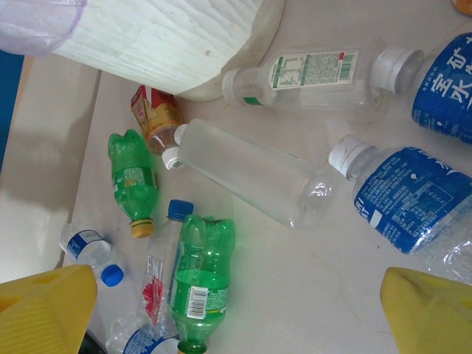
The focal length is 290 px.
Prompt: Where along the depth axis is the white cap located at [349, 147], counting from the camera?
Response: 0.222 metres

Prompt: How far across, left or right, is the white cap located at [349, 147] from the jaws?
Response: 0.086 metres right

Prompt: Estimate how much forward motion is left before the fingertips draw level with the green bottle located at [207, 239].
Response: 0.170 metres

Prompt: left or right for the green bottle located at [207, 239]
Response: left

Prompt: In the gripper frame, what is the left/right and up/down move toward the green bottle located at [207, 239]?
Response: 0.031 metres left, then 0.121 metres down

